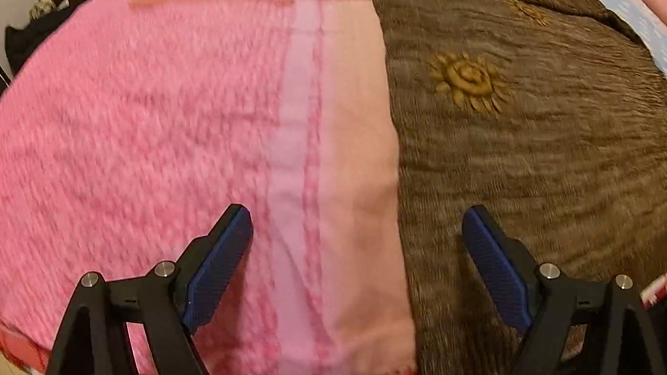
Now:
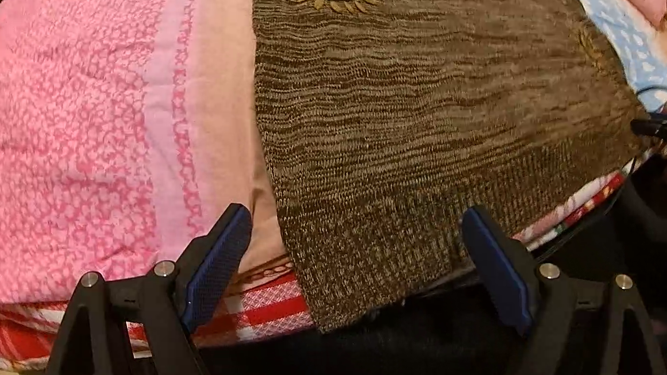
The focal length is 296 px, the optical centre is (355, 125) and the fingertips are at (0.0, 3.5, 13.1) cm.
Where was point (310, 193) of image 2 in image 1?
[448, 309]
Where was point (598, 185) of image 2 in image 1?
[663, 281]
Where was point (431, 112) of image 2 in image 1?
[554, 227]
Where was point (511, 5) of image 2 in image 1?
[616, 97]
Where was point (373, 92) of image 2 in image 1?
[509, 206]
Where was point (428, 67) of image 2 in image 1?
[553, 177]
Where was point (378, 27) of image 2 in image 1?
[513, 130]
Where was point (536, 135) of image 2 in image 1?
[628, 245]
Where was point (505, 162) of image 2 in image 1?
[601, 272]
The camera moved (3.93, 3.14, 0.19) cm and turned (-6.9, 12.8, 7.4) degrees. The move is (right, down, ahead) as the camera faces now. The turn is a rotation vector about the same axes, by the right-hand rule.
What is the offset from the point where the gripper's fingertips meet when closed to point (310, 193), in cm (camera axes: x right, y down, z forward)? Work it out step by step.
Match in image 1: (448, 309)
Lens distortion: too large to triangulate
Estimated depth ≈ 11.0 cm
Right of the camera = (x - centre x) · depth / focal length = (310 - 355) · 11.0 / 296 = -1.7 cm
Down from the camera = (y - centre y) · depth / focal length = (193 - 125) · 11.0 / 296 = 2.5 cm
From the fingertips = (right, down, depth) - fingertips = (-1.7, 2.5, 11.0) - (0.0, 3.5, 13.1) = (-1.7, -1.0, -2.1) cm
Is that point where the fingertips would close? maybe
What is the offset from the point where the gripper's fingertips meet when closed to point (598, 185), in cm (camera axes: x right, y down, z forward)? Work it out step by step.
Match in image 1: (663, 281)
Lens distortion: too large to triangulate
Estimated depth ≈ 16.4 cm
Right of the camera ≈ 18.5 cm
Down from the camera ≈ 4.5 cm
From the fingertips = (right, down, depth) - fingertips = (18.5, 4.5, 16.4) - (0.0, 3.5, 13.1) = (18.5, 1.0, 3.3) cm
Is that point where the fingertips would close? no
